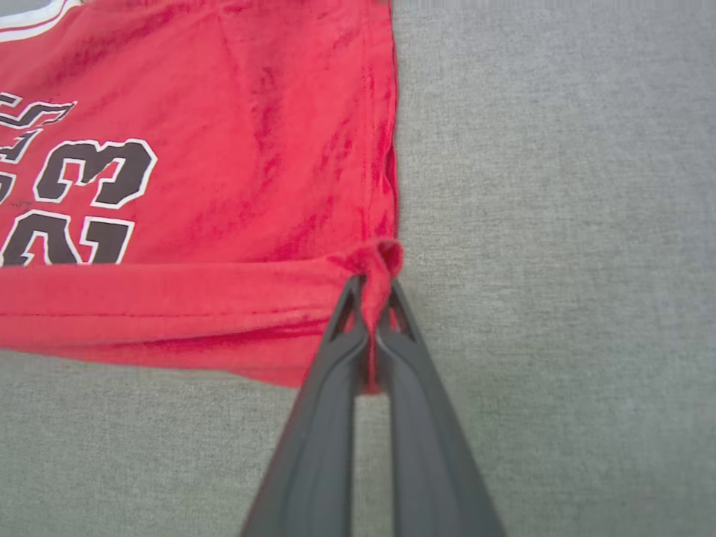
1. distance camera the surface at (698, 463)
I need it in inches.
4.9 inches
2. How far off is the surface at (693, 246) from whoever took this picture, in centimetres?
14.5 centimetres
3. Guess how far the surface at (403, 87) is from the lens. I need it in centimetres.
19.5 centimetres
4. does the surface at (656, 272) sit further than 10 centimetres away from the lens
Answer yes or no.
Yes
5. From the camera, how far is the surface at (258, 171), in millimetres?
187 millimetres
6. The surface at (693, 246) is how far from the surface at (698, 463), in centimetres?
8.5 centimetres
